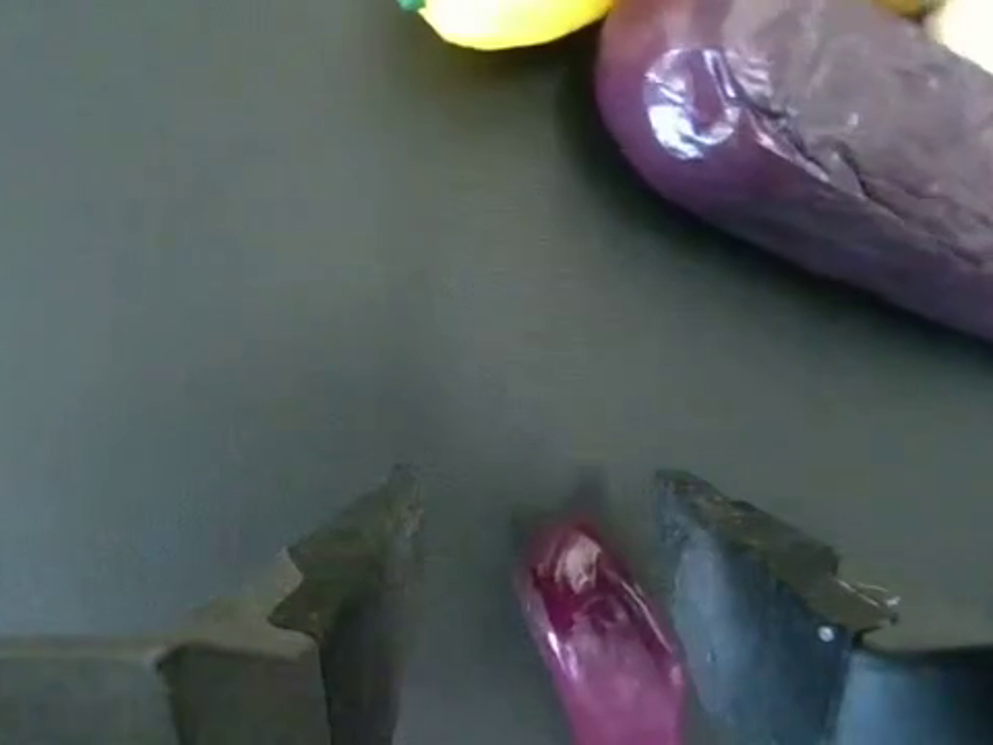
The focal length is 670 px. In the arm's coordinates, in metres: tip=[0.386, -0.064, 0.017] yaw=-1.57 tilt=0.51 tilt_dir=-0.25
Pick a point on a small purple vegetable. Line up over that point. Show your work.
Small purple vegetable: at (596, 630)
Going straight down, the gripper lands at: (516, 494)
Gap right in the picture ≈ 0.012 m
Gap up in the picture ≈ -0.023 m
Picture right, in the arm's axes = (cos(yaw), sin(yaw)) = (cos(-1.57), sin(-1.57)) = (0.001, -1.000)
Picture up, in the arm's axes = (-sin(yaw), cos(yaw)) = (1.000, 0.001)
Move = gap right · picture right + gap up · picture up = 0.012 · (0.001, -1.000) + (-0.023) · (1.000, 0.001) = (-0.023, -0.012) m
Target = tip + move = (0.386, -0.064) + (-0.023, -0.012) = (0.363, -0.076) m
Length of the move = √((-0.023)² + (-0.012)²) = 0.026 m
Lined up already (within 0.02 m)? 0.026 ≥ 0.02, so no
